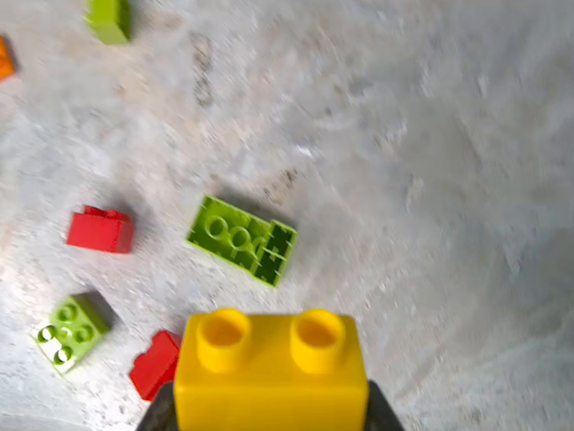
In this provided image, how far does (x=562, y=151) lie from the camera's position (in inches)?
12.94

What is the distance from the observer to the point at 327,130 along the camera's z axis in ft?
1.048

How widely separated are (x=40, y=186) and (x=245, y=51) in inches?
6.78

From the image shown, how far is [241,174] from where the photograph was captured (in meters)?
0.313

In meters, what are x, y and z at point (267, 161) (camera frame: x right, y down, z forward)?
(-0.014, -0.037, 0.315)

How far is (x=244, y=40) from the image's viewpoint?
32.1cm

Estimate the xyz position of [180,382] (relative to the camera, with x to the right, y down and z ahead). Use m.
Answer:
(-0.021, 0.029, 0.089)

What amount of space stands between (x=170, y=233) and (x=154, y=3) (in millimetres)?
163

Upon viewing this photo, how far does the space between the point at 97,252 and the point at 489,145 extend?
283 mm

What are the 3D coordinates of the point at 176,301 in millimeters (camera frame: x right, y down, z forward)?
(-75, 52, 304)

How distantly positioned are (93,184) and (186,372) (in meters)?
0.250

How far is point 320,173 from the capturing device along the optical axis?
316 mm

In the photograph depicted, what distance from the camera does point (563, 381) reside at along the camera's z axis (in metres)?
0.315

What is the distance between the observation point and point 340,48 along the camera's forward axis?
325 mm

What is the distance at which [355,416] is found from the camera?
89 mm

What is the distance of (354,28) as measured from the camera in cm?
32.7

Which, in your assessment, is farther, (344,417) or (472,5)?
(472,5)

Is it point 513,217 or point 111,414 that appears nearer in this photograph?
point 111,414

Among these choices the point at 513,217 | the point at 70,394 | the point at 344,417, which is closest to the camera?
the point at 344,417

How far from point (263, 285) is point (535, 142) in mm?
215

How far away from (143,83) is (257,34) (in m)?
0.091

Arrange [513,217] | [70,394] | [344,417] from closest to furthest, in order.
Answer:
[344,417] < [70,394] < [513,217]

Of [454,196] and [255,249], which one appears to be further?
[454,196]
